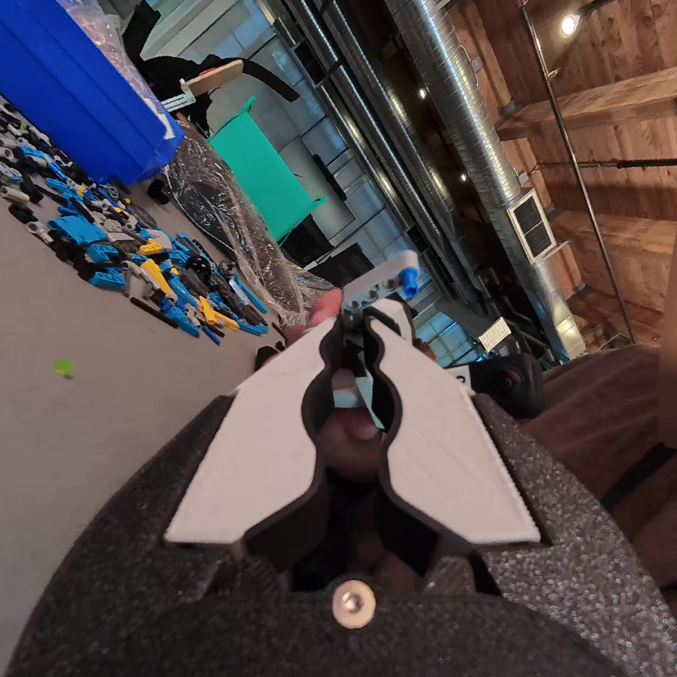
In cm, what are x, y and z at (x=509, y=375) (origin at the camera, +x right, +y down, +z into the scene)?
(11.9, 2.6, 25.8)

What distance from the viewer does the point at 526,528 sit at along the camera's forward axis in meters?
0.062

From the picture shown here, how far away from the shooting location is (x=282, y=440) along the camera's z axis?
0.082m

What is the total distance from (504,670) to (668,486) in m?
0.305

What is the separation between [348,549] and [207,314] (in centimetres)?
28.7

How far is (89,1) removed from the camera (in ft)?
1.543

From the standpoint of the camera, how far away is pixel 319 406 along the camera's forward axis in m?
0.099

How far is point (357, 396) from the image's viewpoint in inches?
7.39

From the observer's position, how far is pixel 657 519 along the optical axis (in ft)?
0.793

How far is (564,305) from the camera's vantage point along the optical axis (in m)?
4.474

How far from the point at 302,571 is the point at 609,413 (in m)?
0.286

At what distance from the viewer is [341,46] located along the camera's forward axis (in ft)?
16.966

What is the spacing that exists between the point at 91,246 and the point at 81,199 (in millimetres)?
83

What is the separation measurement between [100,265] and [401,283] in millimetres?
278

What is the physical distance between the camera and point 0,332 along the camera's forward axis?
19.3 cm

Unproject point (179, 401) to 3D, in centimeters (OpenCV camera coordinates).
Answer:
(-11.3, 4.6, 28.0)

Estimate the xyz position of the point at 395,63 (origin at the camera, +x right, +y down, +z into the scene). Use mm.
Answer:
(747, -3463, 5009)

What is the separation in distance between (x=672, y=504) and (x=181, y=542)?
0.320 m
